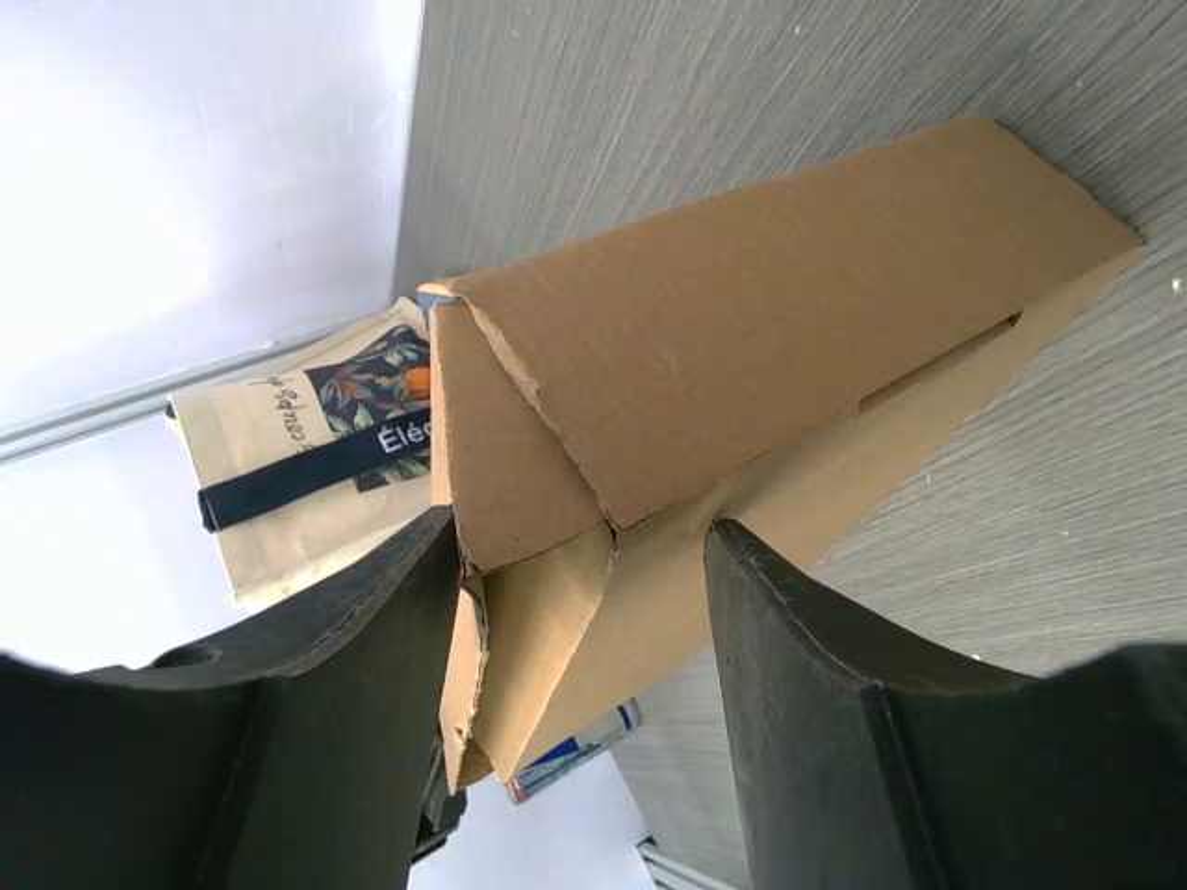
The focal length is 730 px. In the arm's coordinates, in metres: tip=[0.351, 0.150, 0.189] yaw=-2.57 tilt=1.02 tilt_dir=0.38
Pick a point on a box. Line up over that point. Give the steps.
Box: pixel (755, 353)
Spot straight below the gripper: (582, 531)
Offset right in the picture ≈ 0.001 m
Offset up in the picture ≈ 0.031 m
Picture right, in the arm's axes = (cos(yaw), sin(yaw)) = (cos(-2.57), sin(-2.57)) = (-0.841, -0.541)
Picture up, in the arm's axes = (-sin(yaw), cos(yaw)) = (0.541, -0.841)
Move = offset right × picture right + offset up × picture up = 0.001 × (-0.841, -0.541) + 0.031 × (0.541, -0.841) = (0.016, -0.027) m
New position = tip + move = (0.351, 0.150) + (0.016, -0.027) = (0.367, 0.123) m
Length of the move = √(0.016² + (-0.027)²) = 0.031 m
Lined up to begin with (within 0.02 m)? 0.031 ≥ 0.02, so no
